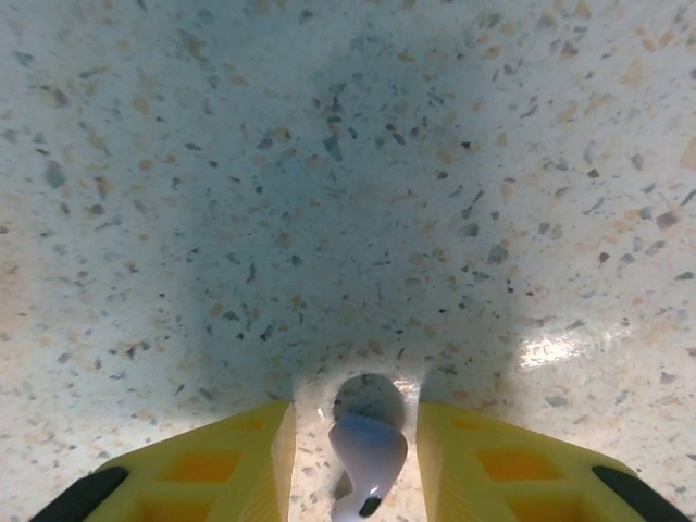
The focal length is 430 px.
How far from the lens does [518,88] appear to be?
0.069m

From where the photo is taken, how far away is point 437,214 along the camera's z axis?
7.7cm

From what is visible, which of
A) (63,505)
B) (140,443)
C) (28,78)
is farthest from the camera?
(140,443)

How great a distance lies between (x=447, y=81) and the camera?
0.228 feet

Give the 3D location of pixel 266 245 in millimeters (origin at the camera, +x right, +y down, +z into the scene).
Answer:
(-16, -4, 82)

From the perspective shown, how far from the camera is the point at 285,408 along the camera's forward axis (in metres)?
0.086

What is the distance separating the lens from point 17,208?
0.084m

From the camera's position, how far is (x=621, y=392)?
0.281 feet

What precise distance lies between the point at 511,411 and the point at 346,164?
0.061 metres

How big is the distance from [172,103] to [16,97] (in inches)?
1.16

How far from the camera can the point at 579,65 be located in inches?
2.64

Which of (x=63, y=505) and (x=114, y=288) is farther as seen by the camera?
(x=114, y=288)

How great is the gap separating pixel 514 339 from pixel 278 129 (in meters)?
0.060

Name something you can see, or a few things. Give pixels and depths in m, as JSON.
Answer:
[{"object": "purple earbud", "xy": [368, 451], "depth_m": 0.084}]

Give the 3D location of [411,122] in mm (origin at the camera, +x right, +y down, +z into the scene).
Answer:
(11, -24, 72)

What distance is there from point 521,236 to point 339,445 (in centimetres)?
5.5

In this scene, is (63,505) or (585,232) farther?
(585,232)

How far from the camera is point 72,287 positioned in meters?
0.089
